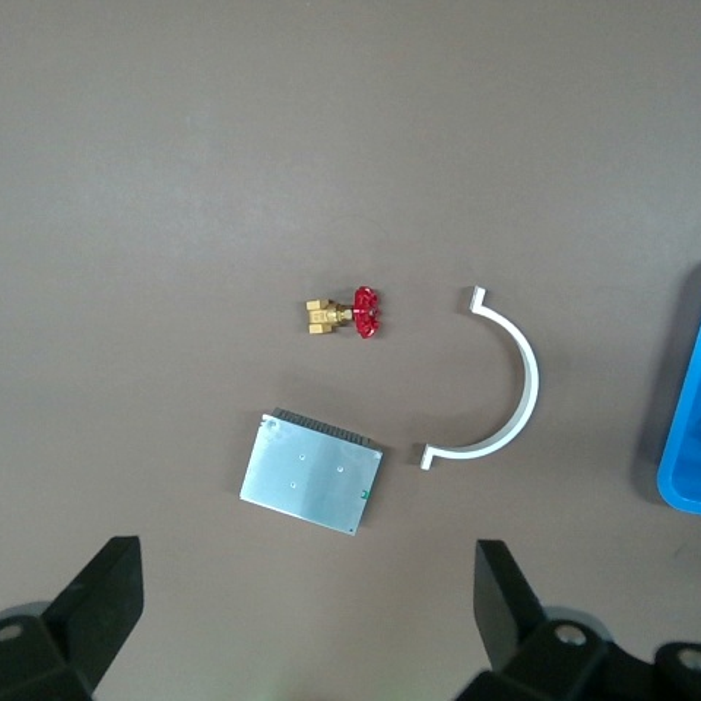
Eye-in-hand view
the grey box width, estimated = 13.0 centimetres
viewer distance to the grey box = 59.2 centimetres
